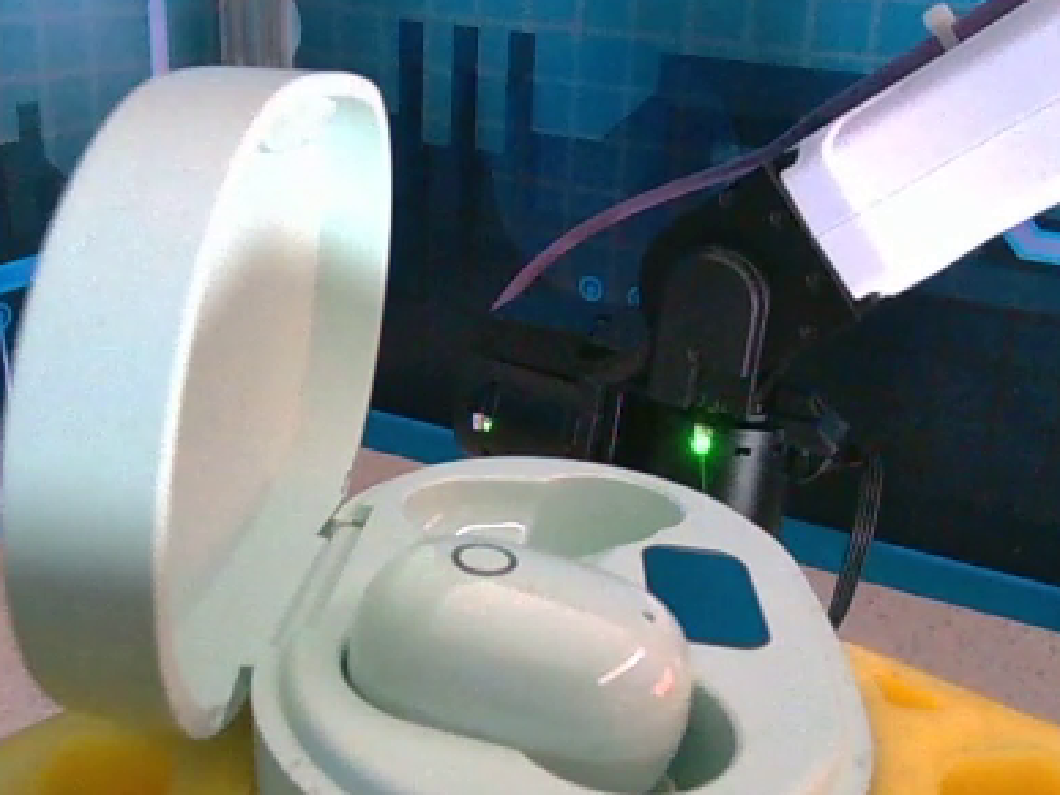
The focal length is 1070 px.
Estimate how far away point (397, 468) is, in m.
0.751
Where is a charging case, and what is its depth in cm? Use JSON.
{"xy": [135, 599], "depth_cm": 5.9}
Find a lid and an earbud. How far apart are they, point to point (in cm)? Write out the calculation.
Lid: at (157, 307), depth ≈ 5.9 cm
Earbud: at (528, 648), depth ≈ 6.8 cm
Offset in the image plane ≈ 3.0 cm
Depth offset = 6.8 - 5.9 = 0.9 cm
Distance = sqrt(offset in the image plane^2 + depth offset^2) = sqrt(3.0^2 + 0.9^2) = 3.1 cm
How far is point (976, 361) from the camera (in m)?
0.650
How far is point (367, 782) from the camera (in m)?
0.063
